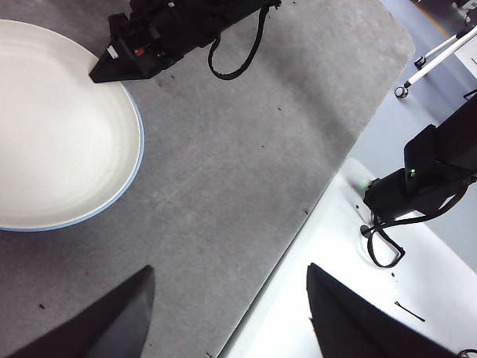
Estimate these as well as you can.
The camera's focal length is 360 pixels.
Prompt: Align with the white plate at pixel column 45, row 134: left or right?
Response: Left, that's it.

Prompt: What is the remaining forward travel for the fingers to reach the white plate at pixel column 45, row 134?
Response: 216 millimetres along the approach axis.

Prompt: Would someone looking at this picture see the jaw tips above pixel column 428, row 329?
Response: Yes.

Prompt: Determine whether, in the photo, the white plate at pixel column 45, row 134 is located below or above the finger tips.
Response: The white plate at pixel column 45, row 134 appears above the finger tips in the photo.

